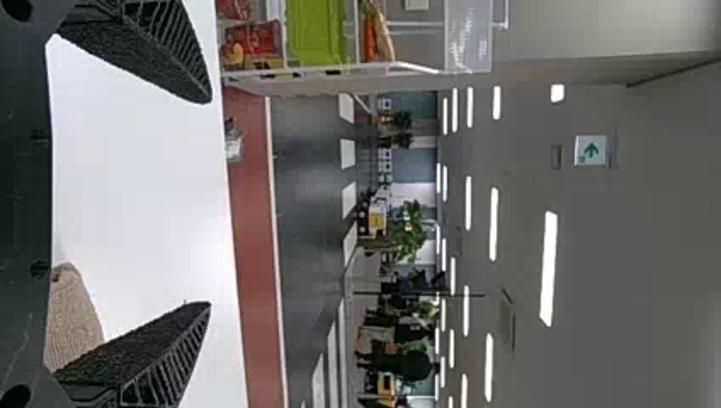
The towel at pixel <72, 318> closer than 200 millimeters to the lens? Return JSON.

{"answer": false}

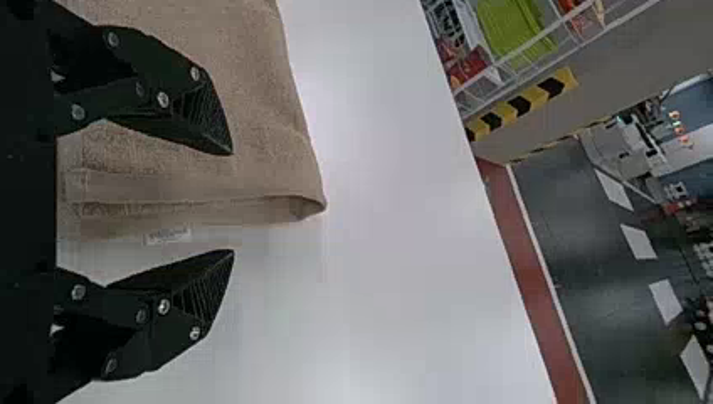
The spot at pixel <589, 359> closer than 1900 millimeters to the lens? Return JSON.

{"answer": false}

